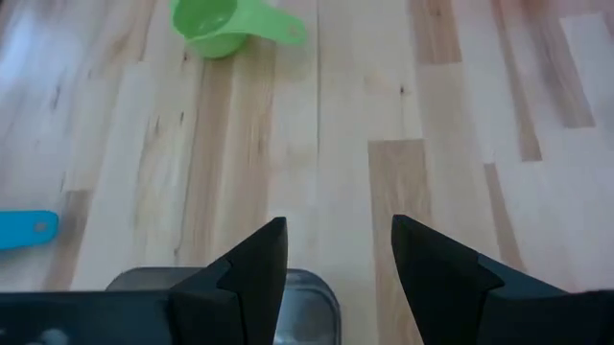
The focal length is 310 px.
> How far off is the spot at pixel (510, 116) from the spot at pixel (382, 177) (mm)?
119mm
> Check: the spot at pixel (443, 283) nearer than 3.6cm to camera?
nope
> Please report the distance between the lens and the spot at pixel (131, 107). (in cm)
32.7cm
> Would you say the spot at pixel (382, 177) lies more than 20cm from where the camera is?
yep
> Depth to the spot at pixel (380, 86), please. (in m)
0.286m
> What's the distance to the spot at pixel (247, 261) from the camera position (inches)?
2.8in
